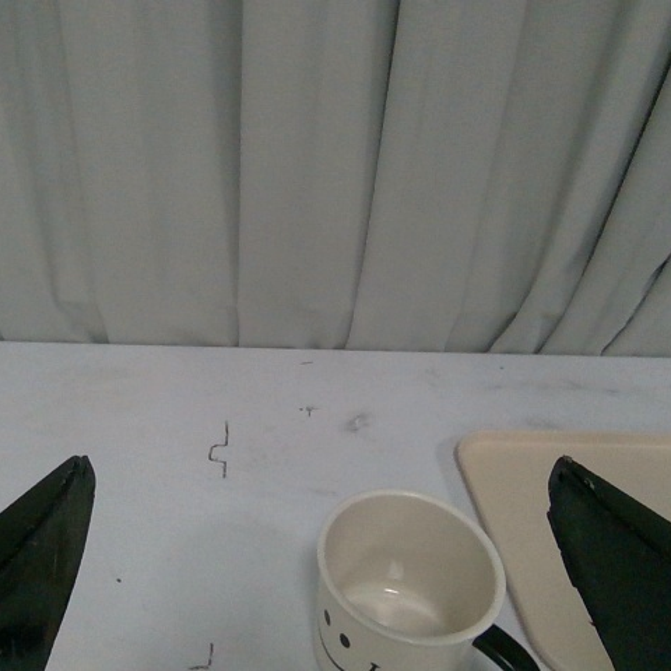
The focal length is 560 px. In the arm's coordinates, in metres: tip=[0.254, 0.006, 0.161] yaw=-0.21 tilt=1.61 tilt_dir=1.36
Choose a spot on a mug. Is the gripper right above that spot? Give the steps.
Mug: pixel (406, 589)
Where the gripper would land: below the picture
Offset right in the picture ~ 0.096 m
Offset up in the picture ~ 0.169 m
Picture right, in the arm's axes = (cos(yaw), sin(yaw)) = (cos(-0.21), sin(-0.21)) = (0.978, -0.208)
Picture up, in the arm's axes = (-sin(yaw), cos(yaw)) = (0.208, 0.978)
Move = offset right * picture right + offset up * picture up = 0.096 * (0.978, -0.208) + 0.169 * (0.208, 0.978) = (0.129, 0.145) m
Goal = tip + move = (0.254, 0.006) + (0.129, 0.145) = (0.383, 0.151) m
Length of the move = sqrt(0.129**2 + 0.145**2) = 0.194 m
Lined up (within 0.02 m)? 0.194 >= 0.02, so no
